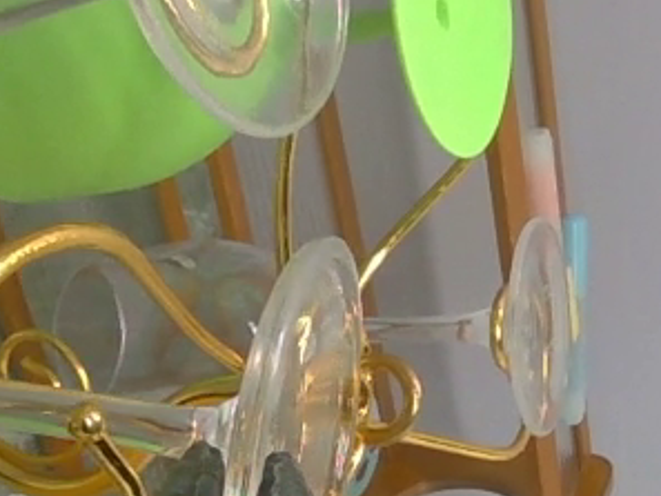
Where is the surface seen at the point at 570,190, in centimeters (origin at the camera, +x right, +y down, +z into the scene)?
(16.1, -3.7, 66.6)

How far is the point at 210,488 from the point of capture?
12.2cm

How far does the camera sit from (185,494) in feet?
0.391

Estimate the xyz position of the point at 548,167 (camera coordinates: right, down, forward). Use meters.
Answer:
(0.109, -0.039, 0.497)

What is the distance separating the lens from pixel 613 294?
0.680 m

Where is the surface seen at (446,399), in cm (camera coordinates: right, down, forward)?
(9.2, 12.2, 76.5)

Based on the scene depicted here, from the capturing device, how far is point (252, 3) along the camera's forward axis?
14.0 centimetres

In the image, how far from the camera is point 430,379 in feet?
2.512

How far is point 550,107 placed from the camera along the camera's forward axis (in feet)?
1.797

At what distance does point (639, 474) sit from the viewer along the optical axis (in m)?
0.717

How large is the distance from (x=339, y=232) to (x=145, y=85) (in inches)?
14.41

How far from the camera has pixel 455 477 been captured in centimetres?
63.2

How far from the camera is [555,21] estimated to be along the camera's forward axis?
2.075 ft
